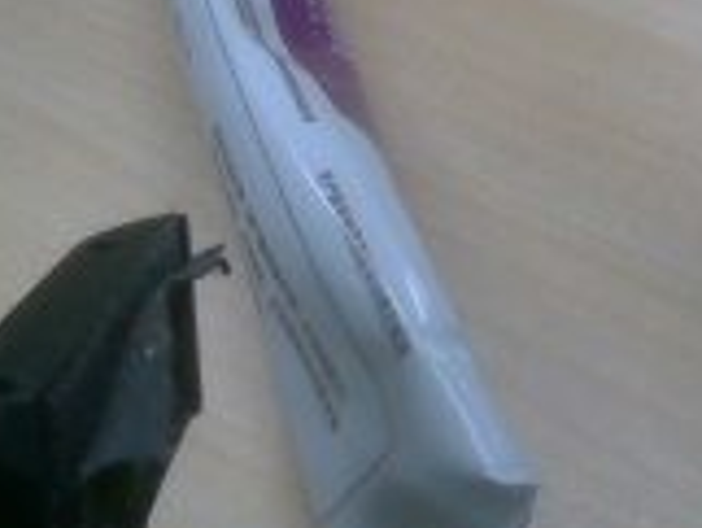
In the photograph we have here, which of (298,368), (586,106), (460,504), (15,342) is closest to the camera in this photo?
(15,342)

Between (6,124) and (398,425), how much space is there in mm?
121

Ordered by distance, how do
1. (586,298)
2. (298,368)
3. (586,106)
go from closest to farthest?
(298,368) → (586,298) → (586,106)

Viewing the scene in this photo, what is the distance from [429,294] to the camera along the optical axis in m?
0.119

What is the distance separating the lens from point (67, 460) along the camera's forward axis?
0.068 metres

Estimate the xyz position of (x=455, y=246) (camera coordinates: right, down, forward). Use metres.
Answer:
(0.019, -0.003, 0.168)

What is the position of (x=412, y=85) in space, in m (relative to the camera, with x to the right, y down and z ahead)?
(0.013, -0.036, 0.190)

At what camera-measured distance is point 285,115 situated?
0.139 metres

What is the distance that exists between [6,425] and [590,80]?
0.480 feet

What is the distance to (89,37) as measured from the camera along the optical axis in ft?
0.679

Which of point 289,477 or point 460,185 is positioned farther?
point 460,185

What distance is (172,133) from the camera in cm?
18.9

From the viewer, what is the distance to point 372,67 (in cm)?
19.3

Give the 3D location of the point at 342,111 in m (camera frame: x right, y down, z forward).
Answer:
(-0.001, -0.023, 0.144)

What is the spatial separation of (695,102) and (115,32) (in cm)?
12.3

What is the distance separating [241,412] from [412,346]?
0.048 meters

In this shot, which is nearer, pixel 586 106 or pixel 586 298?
pixel 586 298

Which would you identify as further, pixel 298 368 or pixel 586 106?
pixel 586 106

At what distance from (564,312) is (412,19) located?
0.076 metres

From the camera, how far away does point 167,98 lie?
0.195 meters

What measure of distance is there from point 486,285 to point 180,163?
0.211 feet

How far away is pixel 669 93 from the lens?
18.1 cm

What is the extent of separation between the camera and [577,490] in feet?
0.466
